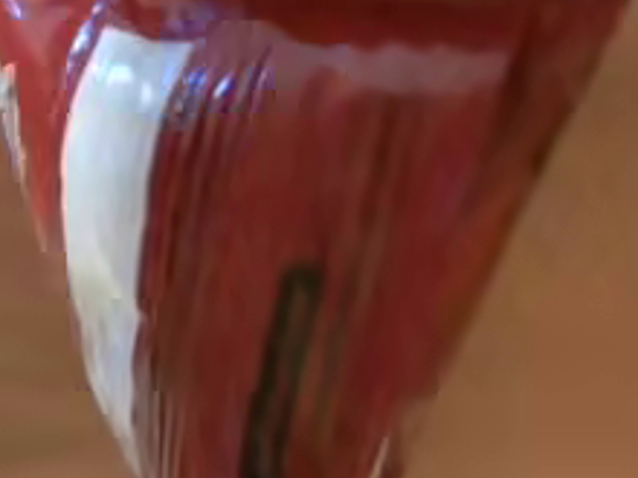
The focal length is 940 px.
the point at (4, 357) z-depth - 26.5 centimetres
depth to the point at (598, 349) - 36.8 centimetres
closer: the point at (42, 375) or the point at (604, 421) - the point at (42, 375)
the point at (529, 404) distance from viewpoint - 35.5 centimetres
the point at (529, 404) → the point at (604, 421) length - 3.9 centimetres
